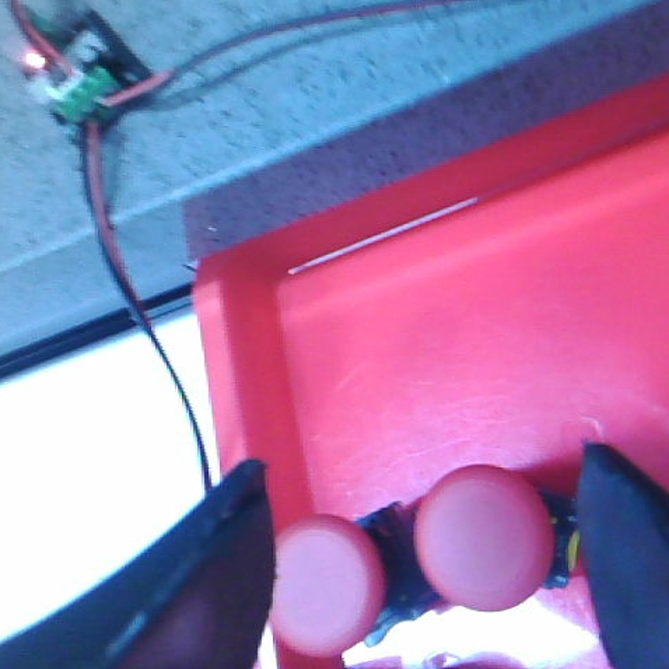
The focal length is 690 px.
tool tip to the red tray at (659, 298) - 16.9 cm
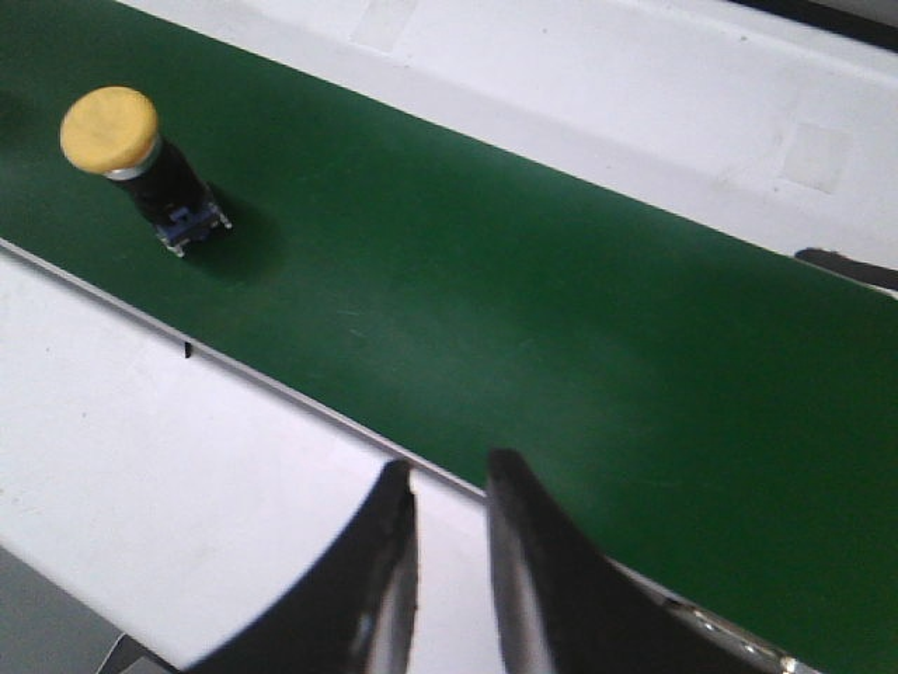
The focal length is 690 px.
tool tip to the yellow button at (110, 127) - 22.6 cm
